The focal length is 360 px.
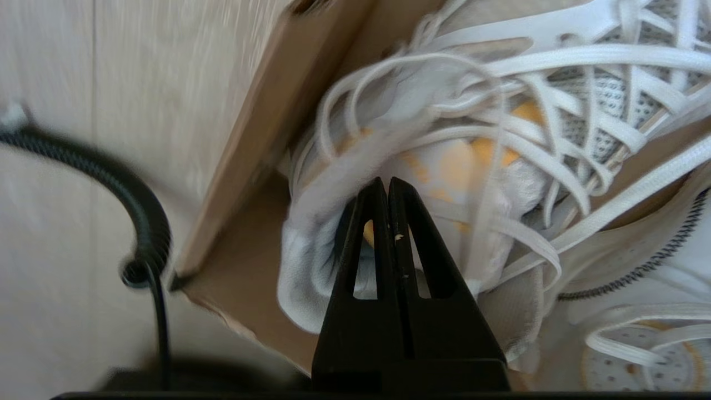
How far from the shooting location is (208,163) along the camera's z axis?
30.1 cm
